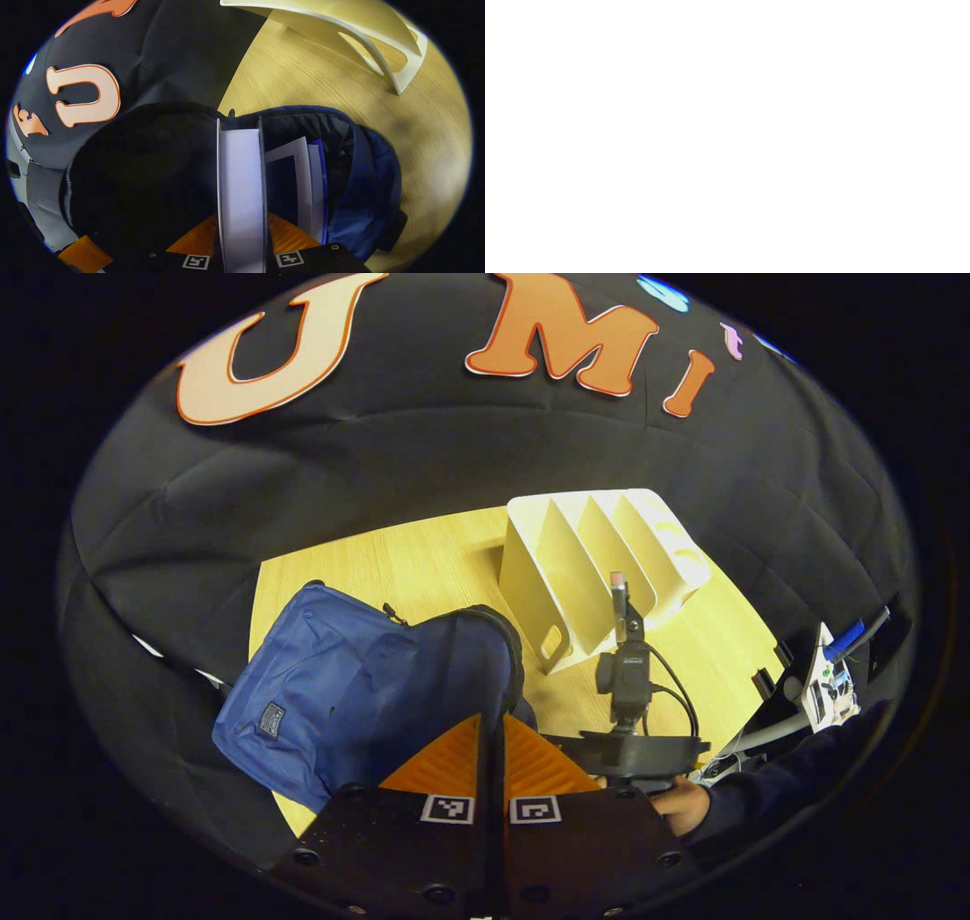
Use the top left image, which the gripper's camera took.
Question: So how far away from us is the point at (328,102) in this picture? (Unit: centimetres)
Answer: I'd estimate 19.7 cm.

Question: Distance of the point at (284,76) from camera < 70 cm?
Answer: yes

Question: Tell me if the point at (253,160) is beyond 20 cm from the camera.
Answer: no

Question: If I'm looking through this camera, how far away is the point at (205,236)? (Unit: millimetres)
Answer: It's roughly 89 mm from the lens.

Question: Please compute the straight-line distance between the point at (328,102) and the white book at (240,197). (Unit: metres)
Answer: Around 0.188 m, point to point.

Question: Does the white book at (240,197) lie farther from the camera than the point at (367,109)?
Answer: no

